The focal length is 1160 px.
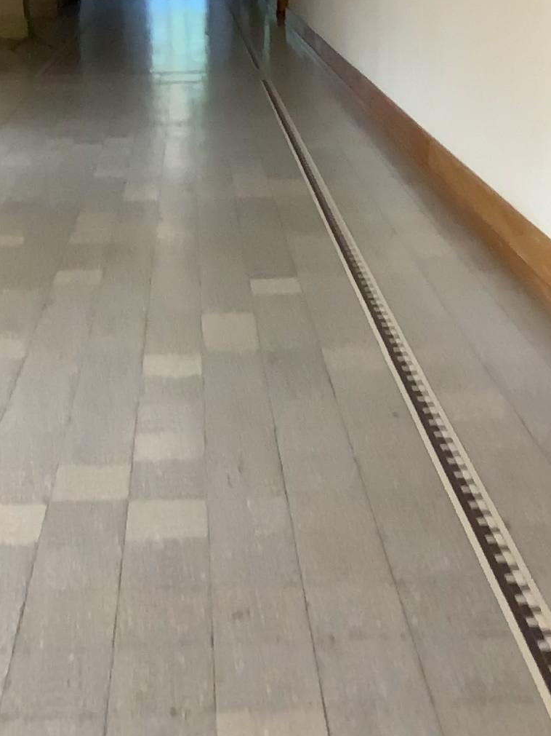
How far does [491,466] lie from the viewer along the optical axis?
3127 millimetres

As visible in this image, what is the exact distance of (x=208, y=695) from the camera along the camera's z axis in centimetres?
225

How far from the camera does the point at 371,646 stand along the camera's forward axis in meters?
2.40

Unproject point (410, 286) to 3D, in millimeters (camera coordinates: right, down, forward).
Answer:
(519, -317, 4492)

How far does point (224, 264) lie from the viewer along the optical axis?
473 cm

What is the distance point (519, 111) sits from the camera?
4.45 meters

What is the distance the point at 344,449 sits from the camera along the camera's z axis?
3.22 meters

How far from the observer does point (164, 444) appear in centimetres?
325

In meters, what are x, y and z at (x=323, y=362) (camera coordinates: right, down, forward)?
(0.15, -0.02, 3.80)

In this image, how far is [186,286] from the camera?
177 inches

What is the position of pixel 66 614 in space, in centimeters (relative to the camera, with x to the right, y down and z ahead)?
(-44, 51, 249)

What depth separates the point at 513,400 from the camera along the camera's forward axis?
3518 mm
